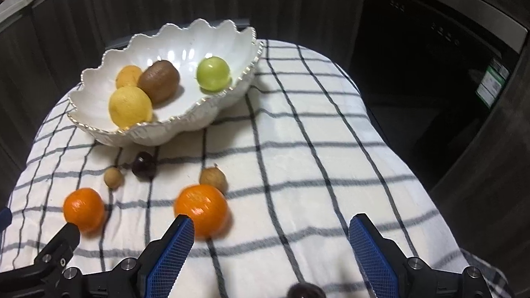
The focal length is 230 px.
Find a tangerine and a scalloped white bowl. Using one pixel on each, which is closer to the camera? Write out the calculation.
Tangerine: at (203, 203), depth ≈ 16.8 cm
Scalloped white bowl: at (192, 108), depth ≈ 19.2 cm
Comparison: 16.8 < 19.2
Answer: tangerine
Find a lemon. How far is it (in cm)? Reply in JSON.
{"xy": [131, 107], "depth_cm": 22.0}
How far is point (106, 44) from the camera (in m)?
0.651
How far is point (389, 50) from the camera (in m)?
0.572
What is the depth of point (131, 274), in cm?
6.2
